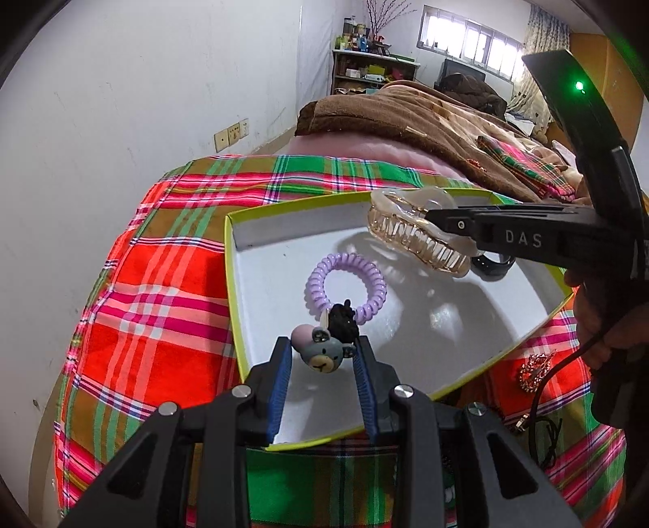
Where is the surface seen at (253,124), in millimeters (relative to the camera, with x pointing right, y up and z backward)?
(-345, 799, -1077)

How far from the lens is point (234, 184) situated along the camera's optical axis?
24.3 centimetres

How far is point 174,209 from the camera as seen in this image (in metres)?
0.213

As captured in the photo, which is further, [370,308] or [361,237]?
[361,237]

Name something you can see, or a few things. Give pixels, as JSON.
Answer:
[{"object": "bear hair tie", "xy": [322, 353]}]

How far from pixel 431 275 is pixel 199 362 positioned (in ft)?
0.568

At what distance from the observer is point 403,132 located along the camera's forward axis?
1.183 ft

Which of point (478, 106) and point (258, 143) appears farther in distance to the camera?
point (478, 106)

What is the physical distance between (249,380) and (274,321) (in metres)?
0.067

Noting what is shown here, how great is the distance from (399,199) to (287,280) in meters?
0.100

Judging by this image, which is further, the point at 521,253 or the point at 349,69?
the point at 349,69

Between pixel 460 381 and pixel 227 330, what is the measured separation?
135 millimetres

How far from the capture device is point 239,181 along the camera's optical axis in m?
0.246

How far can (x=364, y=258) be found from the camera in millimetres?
176

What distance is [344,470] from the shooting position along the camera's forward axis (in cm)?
10.1

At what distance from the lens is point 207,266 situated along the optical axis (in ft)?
0.565

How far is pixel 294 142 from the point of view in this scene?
0.422m

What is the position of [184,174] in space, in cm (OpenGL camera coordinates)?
(-16.6, 12.8, -25.4)
